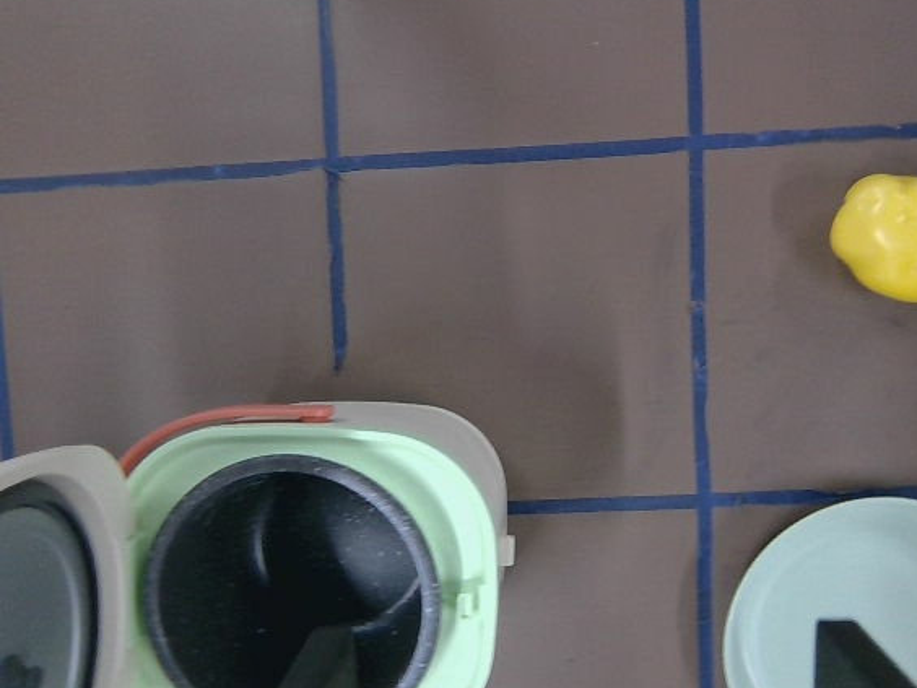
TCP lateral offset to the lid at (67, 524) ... left 0.22 m
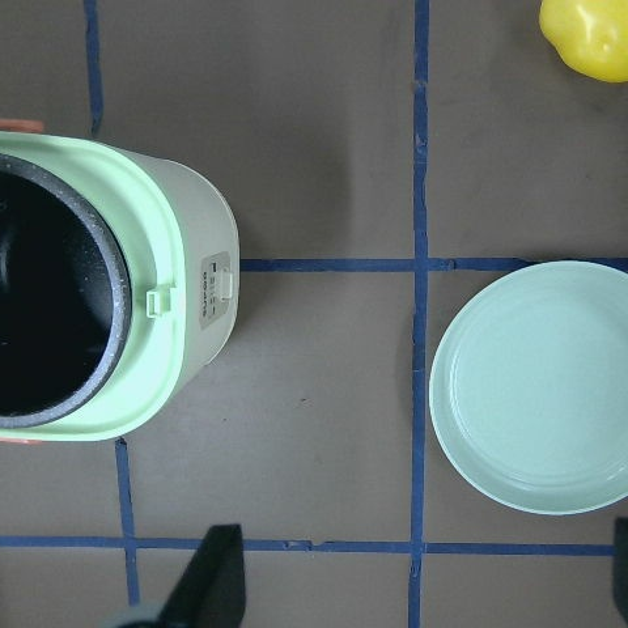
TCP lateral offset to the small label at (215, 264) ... left 0.11 m
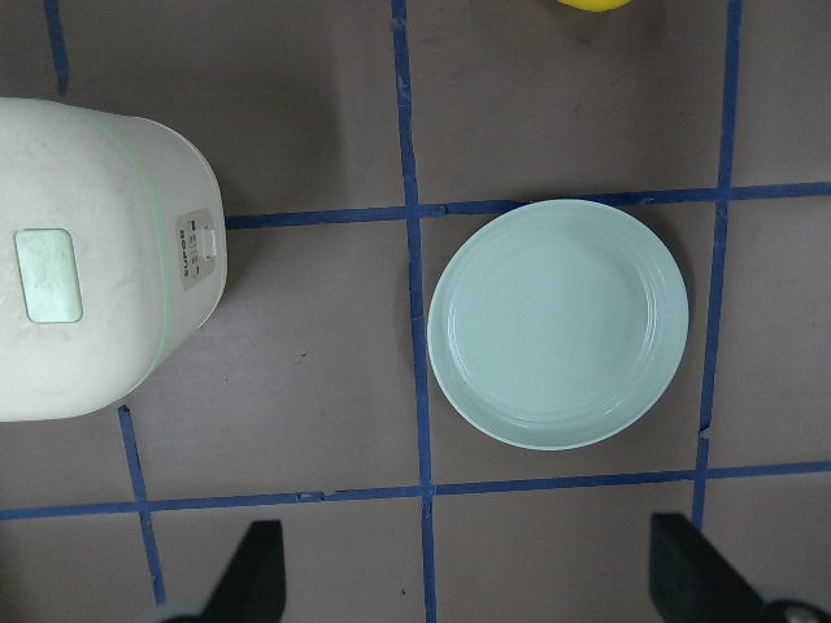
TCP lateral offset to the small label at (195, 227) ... left 0.15 m
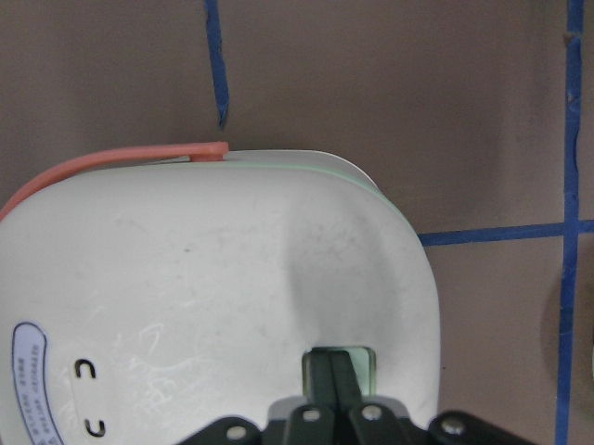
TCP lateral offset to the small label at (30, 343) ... left 0.11 m
